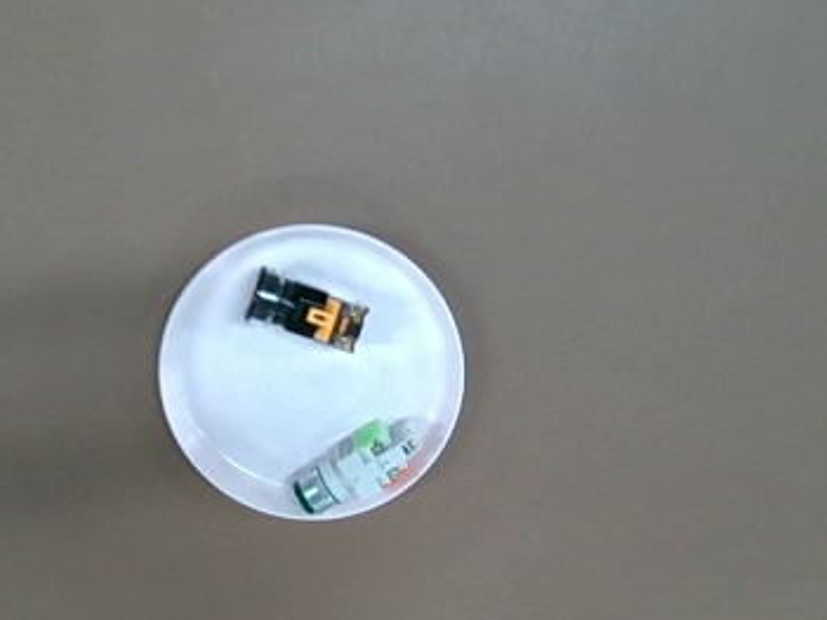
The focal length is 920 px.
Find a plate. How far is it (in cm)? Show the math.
Pixel: (255, 399)
Edge pixels: (159, 372), (462, 372)
Apparent size = 462 - 159 = 303 px
True size ≈ 18.7 cm
Distance from the camera = focal length · true size / apparent size = 920 · 18.7 / 303 = 56.8 cm
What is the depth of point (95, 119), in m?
0.539
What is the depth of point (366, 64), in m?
0.532
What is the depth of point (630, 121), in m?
0.540
